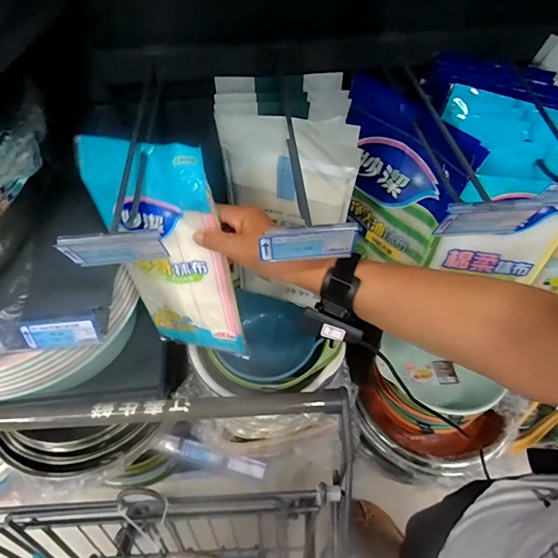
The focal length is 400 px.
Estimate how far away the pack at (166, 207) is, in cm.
54.5
